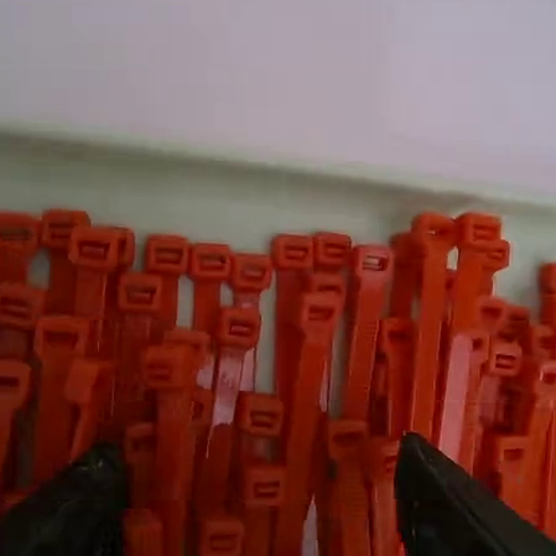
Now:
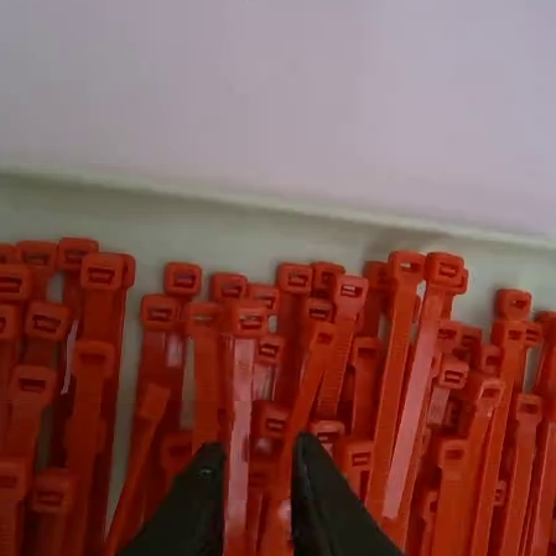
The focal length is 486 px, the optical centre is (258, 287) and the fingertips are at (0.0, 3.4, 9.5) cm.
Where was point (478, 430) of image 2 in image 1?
[540, 424]
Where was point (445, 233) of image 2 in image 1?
[475, 196]
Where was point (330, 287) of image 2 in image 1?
[348, 261]
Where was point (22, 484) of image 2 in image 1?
out of view
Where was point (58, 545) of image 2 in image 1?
out of view
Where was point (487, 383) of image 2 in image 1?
[547, 366]
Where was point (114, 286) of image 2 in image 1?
[109, 263]
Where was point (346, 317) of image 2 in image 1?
[370, 295]
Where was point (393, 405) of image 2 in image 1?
[428, 398]
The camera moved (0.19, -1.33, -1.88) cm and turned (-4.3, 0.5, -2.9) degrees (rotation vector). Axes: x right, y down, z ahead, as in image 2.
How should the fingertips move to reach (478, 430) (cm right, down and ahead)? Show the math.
Same point in image 1: (540, 424)
Lens distortion: small
With the camera's turn undone = (540, 424) rotated by (4.3, -0.5, 2.9) degrees = (523, 398)
Parallax in x = 523 - 478 = 45 px
Pixels from centre = 523 - 258 = 265 px
Depth = (focal length × move right - pixels from centre × move ahead) / parallax = (486 × 0.19 - 265 × (-1.88)) / 45 = (92.34 - (-498.2)) / 45 = 590.54 / 45 = 13.1 cm
Right of the camera = (x - centre x) × depth / focal length = (478 - 258) × 13.1 / 486 = 5.9 cm
Down from the camera = (y - centre y) × depth / focal length = (430 - 287) × 13.1 / 486 = 3.9 cm
From the fingertips = (right, down, depth) - fingertips = (5.9, 3.9, 13.1) - (0.0, 3.4, 9.5) = (5.9, 0.5, 3.6) cm
Between the fingers? no
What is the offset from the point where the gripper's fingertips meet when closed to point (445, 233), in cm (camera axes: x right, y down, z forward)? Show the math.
Same point in image 1: (475, 196)
Lens distortion: small
With the camera's turn undone = (475, 196) rotated by (4.3, -0.5, 2.9) degrees = (479, 169)
Parallax in y = 169 - 233 = -64 px
Pixels from centre = 169 - 287 = -118 px
Depth = (focal length × move down - pixels from centre × move ahead) / parallax = (486 × (-1.33) - (-118) × (-1.88)) / (-64) = (-646.38 - 221.84) / (-64) = -868.22 / (-64) = 13.6 cm
Right of the camera = (x - centre x) × depth / focal length = (445 - 258) × 13.6 / 486 = 5.2 cm
Down from the camera = (y - centre y) × depth / focal length = (233 - 287) × 13.6 / 486 = -1.5 cm
From the fingertips = (right, down, depth) - fingertips = (5.2, -1.5, 13.6) - (0.0, 3.4, 9.5) = (5.2, -4.9, 4.1) cm
Between the fingers? no
